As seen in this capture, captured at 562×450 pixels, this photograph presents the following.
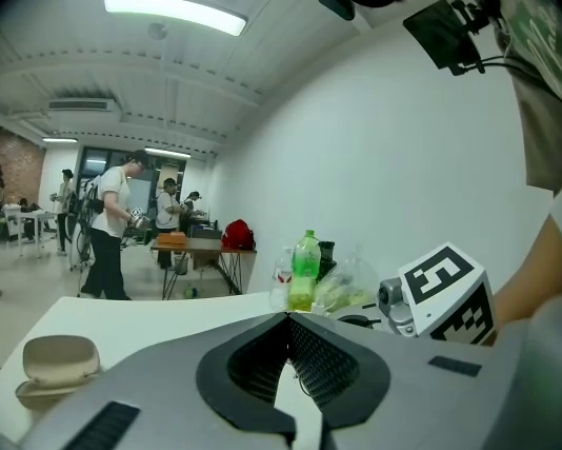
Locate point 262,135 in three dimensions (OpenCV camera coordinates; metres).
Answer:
(-0.237, -1.142, 1.918)

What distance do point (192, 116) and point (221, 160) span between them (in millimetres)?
1126

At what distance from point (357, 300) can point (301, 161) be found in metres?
1.084

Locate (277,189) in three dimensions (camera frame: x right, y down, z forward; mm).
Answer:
(-35, -333, 1476)

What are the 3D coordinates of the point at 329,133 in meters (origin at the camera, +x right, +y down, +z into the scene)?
(0.338, -0.649, 1.029)

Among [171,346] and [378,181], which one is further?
[378,181]

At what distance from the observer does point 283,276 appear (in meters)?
0.522

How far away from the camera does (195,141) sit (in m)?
3.579

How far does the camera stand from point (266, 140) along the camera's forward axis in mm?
1789

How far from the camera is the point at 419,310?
8.1cm

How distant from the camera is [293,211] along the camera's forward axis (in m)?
1.249

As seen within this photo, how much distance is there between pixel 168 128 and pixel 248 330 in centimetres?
413.7

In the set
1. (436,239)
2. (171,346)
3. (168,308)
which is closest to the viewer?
(171,346)

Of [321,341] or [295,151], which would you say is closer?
[321,341]

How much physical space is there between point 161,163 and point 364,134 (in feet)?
15.876

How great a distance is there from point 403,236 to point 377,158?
425 mm

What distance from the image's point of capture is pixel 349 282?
485 millimetres

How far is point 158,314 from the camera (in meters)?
0.363

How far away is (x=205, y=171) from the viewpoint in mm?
4143

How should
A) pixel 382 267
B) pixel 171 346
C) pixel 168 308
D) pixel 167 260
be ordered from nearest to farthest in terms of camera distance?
pixel 171 346 → pixel 168 308 → pixel 382 267 → pixel 167 260

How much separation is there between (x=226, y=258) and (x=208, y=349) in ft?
8.128

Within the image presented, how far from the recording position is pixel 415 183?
58.0 cm
